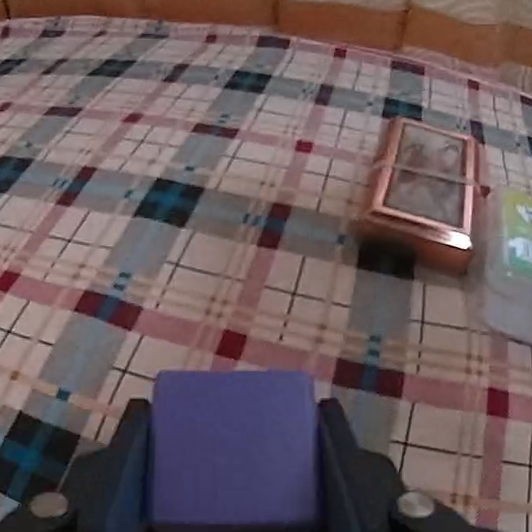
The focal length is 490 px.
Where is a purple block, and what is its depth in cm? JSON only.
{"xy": [235, 438], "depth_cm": 10.6}
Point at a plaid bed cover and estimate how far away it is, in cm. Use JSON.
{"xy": [71, 209], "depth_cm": 18.4}
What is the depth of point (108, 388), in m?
0.135
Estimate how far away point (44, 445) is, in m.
0.123
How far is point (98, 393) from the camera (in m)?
0.134
